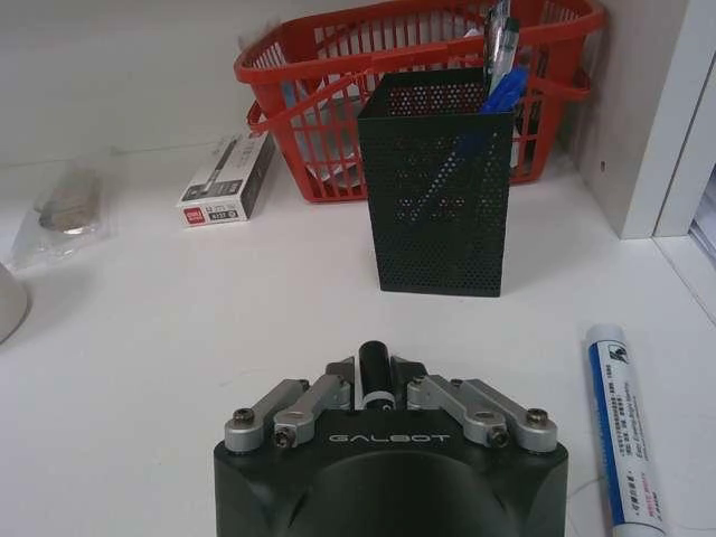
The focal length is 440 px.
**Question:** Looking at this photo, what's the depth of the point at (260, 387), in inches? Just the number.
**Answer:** 9.2

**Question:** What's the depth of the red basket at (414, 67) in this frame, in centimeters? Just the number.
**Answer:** 26.4

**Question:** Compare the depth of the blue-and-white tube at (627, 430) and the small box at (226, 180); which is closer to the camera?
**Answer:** blue-and-white tube

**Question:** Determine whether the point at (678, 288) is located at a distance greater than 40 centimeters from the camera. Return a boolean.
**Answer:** False

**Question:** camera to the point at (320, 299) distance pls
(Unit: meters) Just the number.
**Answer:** 0.280

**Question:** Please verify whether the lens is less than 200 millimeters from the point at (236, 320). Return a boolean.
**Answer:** False

